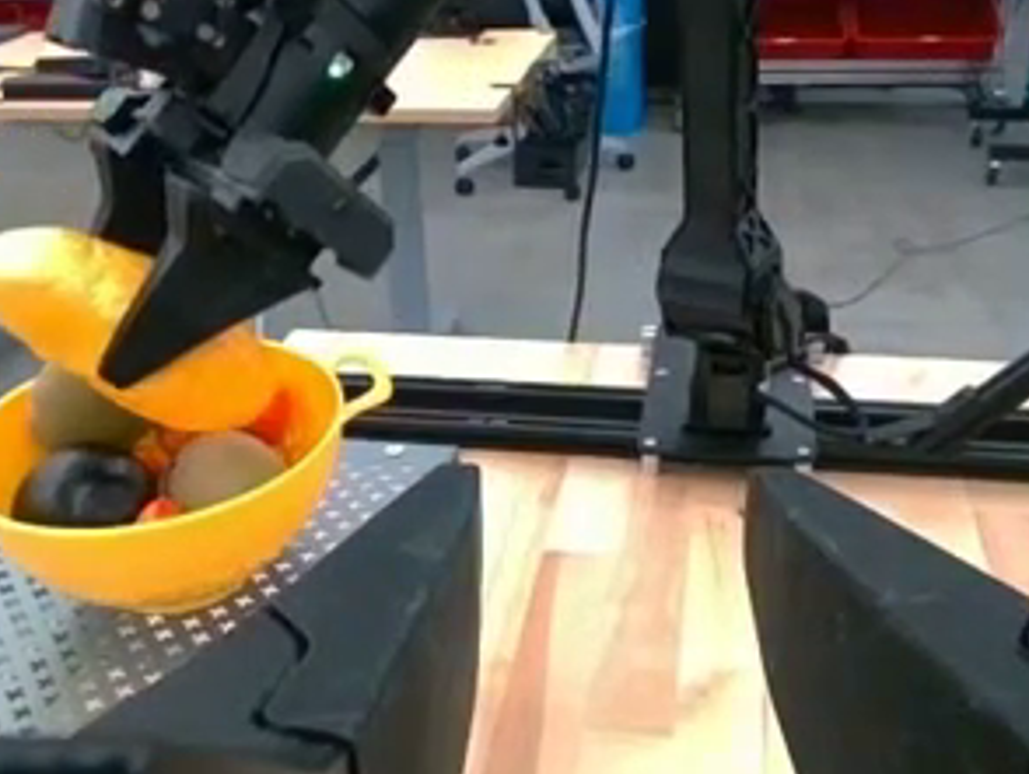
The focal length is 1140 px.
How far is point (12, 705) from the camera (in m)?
0.41
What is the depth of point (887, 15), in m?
4.54
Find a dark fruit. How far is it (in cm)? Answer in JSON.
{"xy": [92, 488], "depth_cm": 43.5}
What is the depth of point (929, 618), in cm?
7.3
